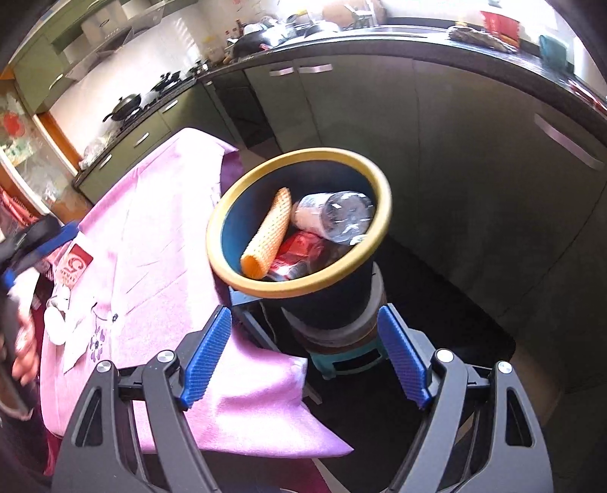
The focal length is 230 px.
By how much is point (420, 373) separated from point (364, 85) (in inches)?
22.62

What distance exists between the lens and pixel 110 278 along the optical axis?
0.819 ft

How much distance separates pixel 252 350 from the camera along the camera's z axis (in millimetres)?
229

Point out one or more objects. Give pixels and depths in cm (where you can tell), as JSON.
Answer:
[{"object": "bin", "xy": [304, 290], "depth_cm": 21.0}, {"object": "bottle", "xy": [334, 220], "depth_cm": 25.6}, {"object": "orange foam net", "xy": [268, 235]}]

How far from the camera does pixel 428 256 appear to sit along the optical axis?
0.718m

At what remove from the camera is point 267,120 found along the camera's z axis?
1009 mm

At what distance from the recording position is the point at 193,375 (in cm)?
6.9

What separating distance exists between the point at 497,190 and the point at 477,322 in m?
0.504

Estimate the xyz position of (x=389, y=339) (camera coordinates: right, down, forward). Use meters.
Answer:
(0.040, 0.041, 0.097)

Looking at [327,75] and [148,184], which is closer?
[148,184]

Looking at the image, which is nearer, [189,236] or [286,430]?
[286,430]

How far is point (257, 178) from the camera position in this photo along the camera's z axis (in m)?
0.349

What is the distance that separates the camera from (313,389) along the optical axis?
68.1 cm

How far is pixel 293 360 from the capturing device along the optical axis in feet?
0.738

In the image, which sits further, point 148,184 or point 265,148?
point 265,148

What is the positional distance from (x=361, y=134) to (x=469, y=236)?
15.81 inches

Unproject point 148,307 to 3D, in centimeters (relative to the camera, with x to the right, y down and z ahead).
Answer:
(-15.2, 5.7, 19.1)

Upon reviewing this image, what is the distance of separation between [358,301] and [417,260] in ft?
1.760
